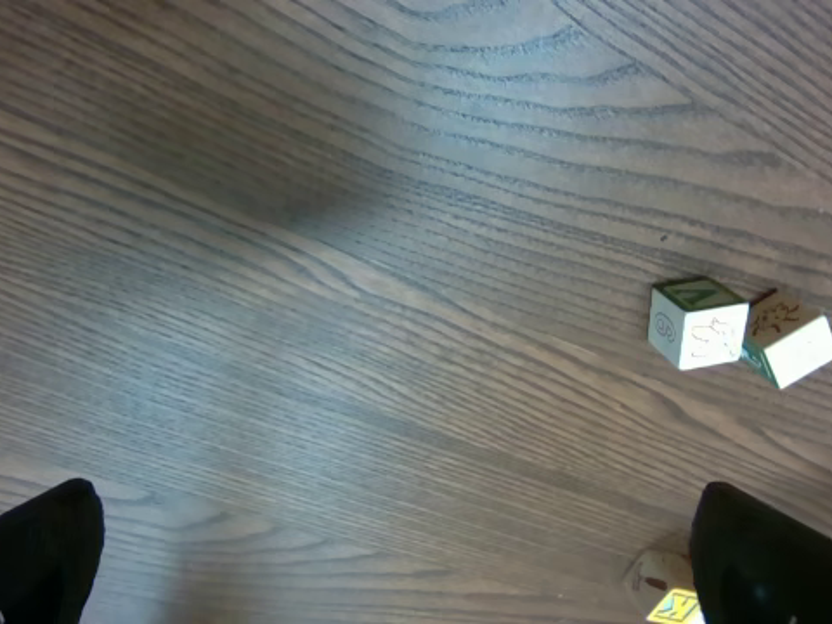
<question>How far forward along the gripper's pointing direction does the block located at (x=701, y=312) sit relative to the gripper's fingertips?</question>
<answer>14.9 centimeters</answer>
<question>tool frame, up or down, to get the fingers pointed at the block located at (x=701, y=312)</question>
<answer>down</answer>
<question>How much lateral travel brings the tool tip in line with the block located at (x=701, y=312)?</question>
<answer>13.7 centimeters right</answer>
